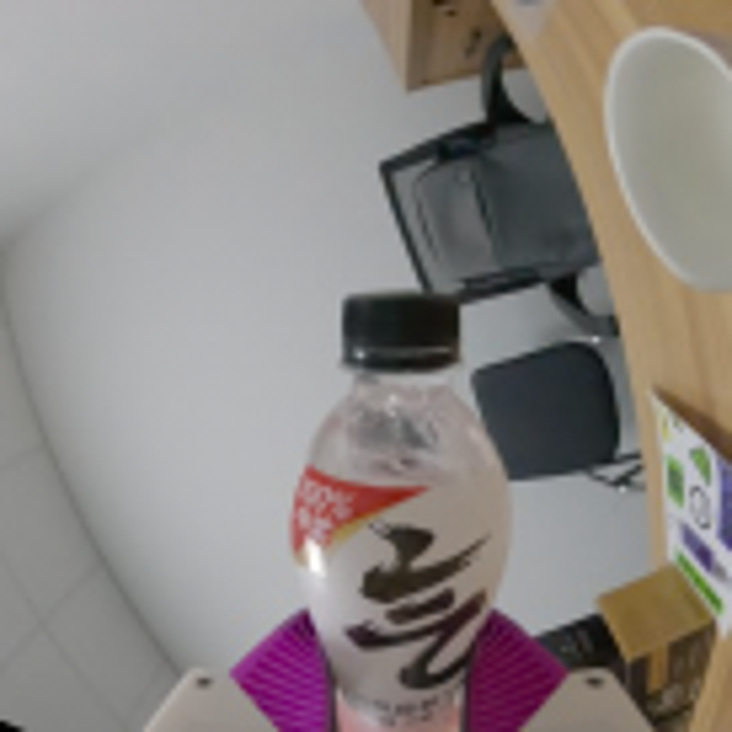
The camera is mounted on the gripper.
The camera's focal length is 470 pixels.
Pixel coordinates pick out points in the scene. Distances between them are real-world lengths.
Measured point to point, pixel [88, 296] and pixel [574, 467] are 6.0 feet apart.
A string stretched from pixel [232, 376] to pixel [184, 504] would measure 1.9 feet.
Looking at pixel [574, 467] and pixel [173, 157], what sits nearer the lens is pixel [574, 467].
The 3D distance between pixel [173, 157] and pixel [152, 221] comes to 0.8 feet.
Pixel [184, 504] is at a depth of 5.6 feet.
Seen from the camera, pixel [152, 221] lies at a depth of 5.0 feet.
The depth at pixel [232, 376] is 5.2 feet.
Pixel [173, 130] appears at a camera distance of 4.8 feet.
